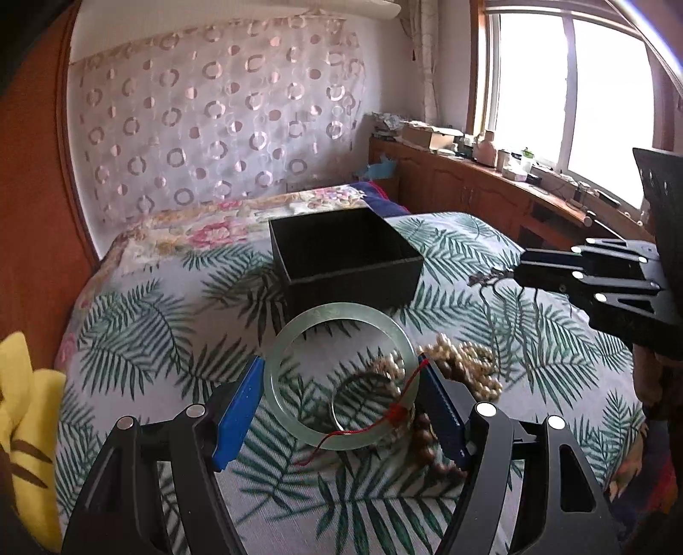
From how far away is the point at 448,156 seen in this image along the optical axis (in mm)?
1440

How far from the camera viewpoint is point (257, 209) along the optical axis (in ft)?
3.951

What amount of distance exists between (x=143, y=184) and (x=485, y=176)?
2287mm

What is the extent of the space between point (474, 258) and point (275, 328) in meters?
0.289

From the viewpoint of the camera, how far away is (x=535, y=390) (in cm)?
18.0

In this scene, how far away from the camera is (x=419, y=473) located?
0.454 ft

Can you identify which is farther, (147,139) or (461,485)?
(147,139)

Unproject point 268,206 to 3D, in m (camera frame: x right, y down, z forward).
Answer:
(-0.361, -0.415, 1.226)

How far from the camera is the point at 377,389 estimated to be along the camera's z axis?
0.191 metres

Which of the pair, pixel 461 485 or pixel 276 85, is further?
pixel 276 85

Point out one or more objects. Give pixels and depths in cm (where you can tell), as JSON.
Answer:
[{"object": "pale green jade bangle", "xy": [296, 330]}, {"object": "open black box", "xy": [341, 251], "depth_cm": 33.1}, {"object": "silver bangle", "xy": [363, 401]}, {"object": "yellow cushion", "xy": [25, 418]}, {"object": "wooden cabinet", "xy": [491, 196], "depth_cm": 120.2}]

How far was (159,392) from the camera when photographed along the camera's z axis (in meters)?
0.171

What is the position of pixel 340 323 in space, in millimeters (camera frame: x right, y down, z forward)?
(-1, 31, 245)

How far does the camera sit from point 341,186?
1.448m

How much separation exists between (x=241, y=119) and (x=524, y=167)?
194.5cm

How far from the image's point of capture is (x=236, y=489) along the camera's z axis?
124mm

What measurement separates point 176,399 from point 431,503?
0.204 meters

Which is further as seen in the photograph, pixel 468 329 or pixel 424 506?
pixel 468 329
